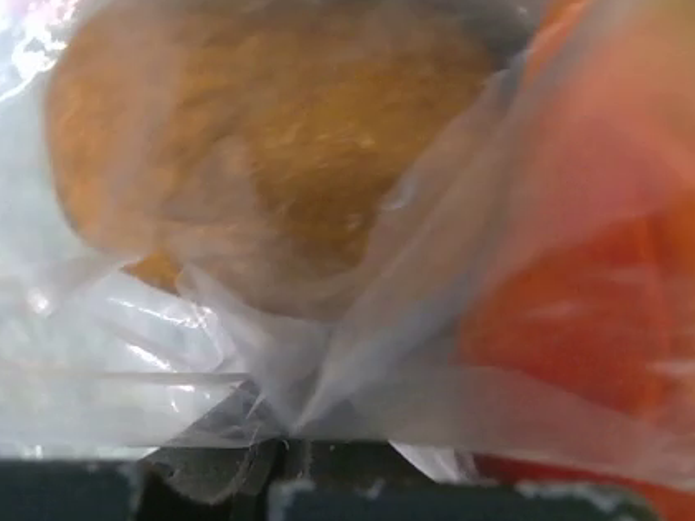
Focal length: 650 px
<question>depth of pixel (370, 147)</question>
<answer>Close to 0.13 m.</answer>
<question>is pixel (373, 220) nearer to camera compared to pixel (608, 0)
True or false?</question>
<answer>False.</answer>
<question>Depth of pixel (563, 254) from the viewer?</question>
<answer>The depth is 0.12 m.</answer>
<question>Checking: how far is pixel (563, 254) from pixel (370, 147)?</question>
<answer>Around 0.04 m.</answer>
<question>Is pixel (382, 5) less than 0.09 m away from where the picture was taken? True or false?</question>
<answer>False.</answer>
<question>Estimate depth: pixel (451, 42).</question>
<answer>0.13 m from the camera.</answer>
